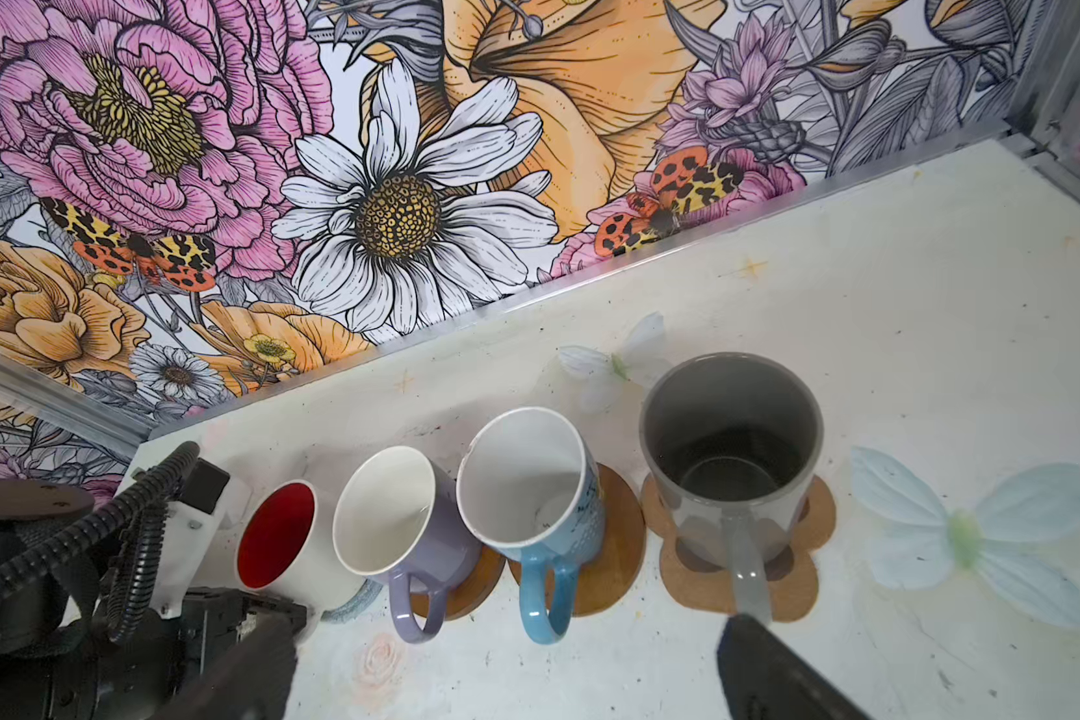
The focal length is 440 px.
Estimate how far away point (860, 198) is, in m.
0.388
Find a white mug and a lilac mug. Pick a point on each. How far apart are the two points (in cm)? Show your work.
White mug: at (295, 514), depth ≈ 38.2 cm
Lilac mug: at (399, 482), depth ≈ 34.9 cm
Offset across the image ≈ 10.4 cm
Depth offset = 38.2 - 34.9 = 3.3 cm
Distance = √(offset across the image² + depth offset²) = √(10.4² + 3.3²) = 10.9 cm
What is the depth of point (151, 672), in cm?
24.1
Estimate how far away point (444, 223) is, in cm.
46.7
